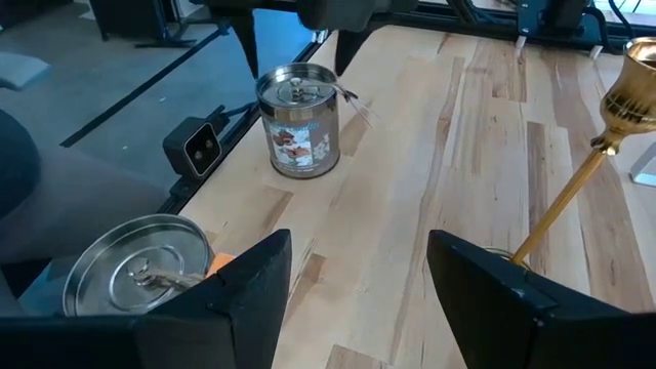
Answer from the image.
Looking at this frame, how far are the fingertips from the flower label near (x=293, y=146)? In inches, please. Roughly is fine. Write numbers in words.
Answer:
Nine inches
